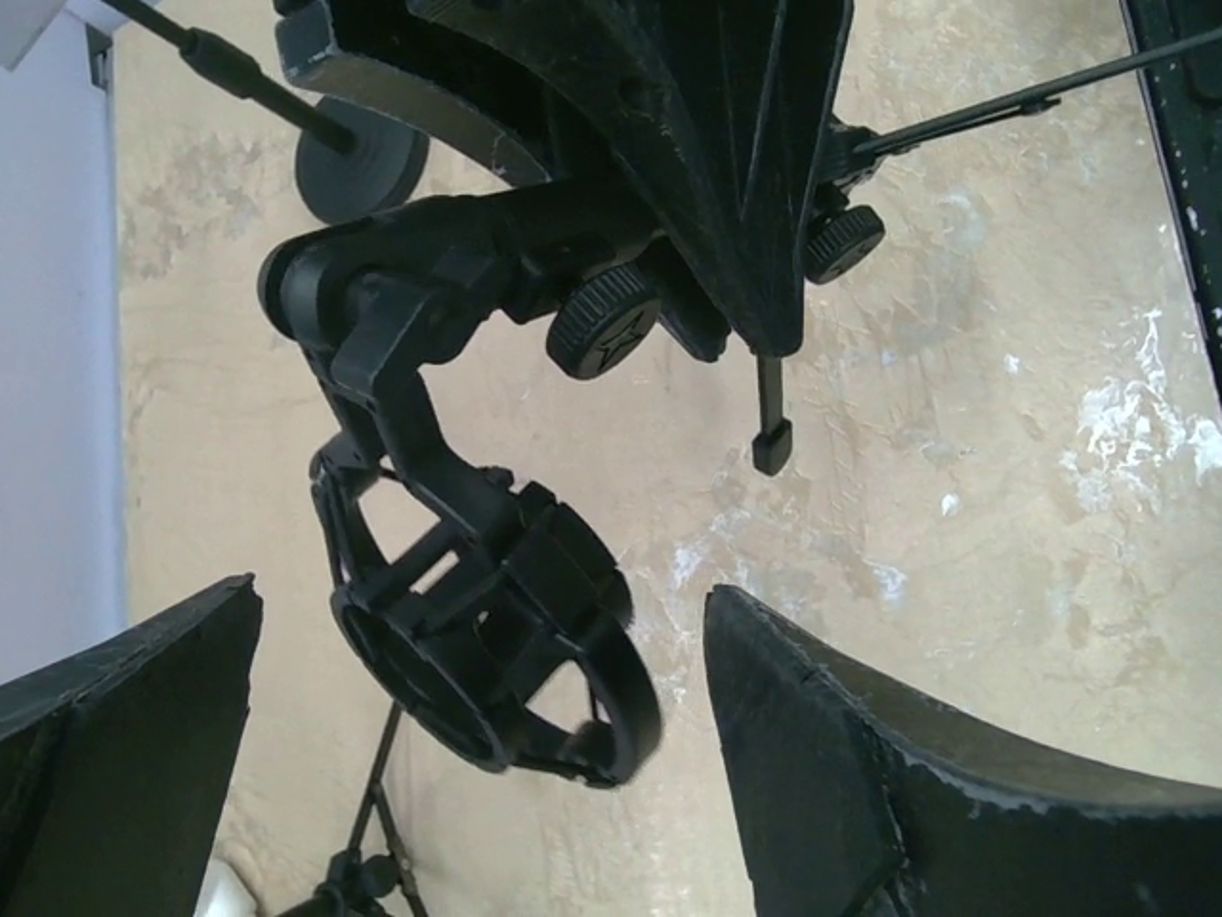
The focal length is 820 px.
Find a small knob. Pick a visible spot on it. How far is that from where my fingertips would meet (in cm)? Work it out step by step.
Where the fingertips would meet: at (482, 600), depth ≈ 14.8 cm
Small knob: at (606, 316), depth ≈ 13.9 cm
Forward = object depth − fingertip depth = 13.9 − 14.8 = -0.9 cm
Right of the fingertips ≈ 2.1 cm
Down from the fingertips ≈ -4.9 cm
Distance = √(forward² + right² + down²) = √((-0.9)² + 2.1² + (-4.9)²) = 5.4 cm
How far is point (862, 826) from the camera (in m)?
0.081
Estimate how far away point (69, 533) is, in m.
0.661
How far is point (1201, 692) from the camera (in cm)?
33.6
